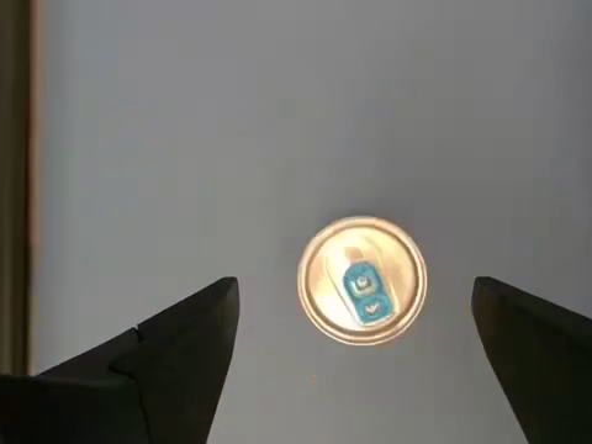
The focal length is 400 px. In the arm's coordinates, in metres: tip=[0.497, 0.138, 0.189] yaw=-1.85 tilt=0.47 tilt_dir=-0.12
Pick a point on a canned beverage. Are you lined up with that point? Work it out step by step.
Canned beverage: at (363, 281)
Going straight down, the gripper lands at: (355, 287)
Offset right in the image ≈ 0.004 m
Offset up in the image ≈ 0.002 m
Image right, in the arm's axes = (cos(yaw), sin(yaw)) = (cos(-1.85), sin(-1.85)) = (-0.276, -0.961)
Image up, in the arm's axes = (-sin(yaw), cos(yaw)) = (0.961, -0.276)
Move = offset right * image right + offset up * image up = 0.004 * (-0.276, -0.961) + 0.002 * (0.961, -0.276) = (0.001, -0.004) m
Goal = tip + move = (0.497, 0.138) + (0.001, -0.004) = (0.498, 0.134) m
Distance to move = sqrt(0.001^2 + (-0.004)^2) = 0.004 m
Lined up (within 0.02 m)? 0.004 < 0.02, so yes
